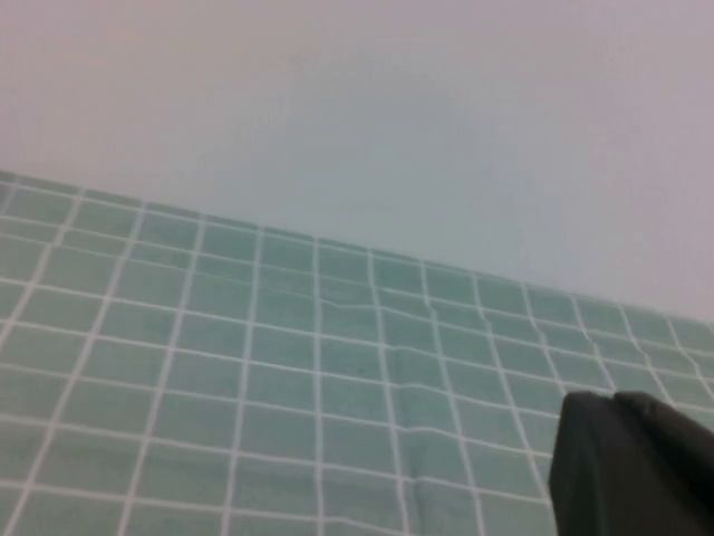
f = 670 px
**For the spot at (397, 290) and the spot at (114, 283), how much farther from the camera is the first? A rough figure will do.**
The range offset of the spot at (397, 290) beyond the spot at (114, 283) is 11 cm.

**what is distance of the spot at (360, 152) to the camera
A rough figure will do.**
The spot at (360, 152) sits 63 cm from the camera.

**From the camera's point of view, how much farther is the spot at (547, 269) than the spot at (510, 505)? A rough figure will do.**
From the camera, the spot at (547, 269) is more distant than the spot at (510, 505) by 26 cm.

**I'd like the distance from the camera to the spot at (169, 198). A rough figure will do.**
The spot at (169, 198) is at a depth of 65 cm.

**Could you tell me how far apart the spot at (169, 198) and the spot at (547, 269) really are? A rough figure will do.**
The 3D distance between the spot at (169, 198) and the spot at (547, 269) comes to 39 cm.

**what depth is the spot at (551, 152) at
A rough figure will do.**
The distance between the camera and the spot at (551, 152) comes out to 64 cm.

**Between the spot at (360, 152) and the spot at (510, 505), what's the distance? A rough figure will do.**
The distance from the spot at (360, 152) to the spot at (510, 505) is 34 cm.

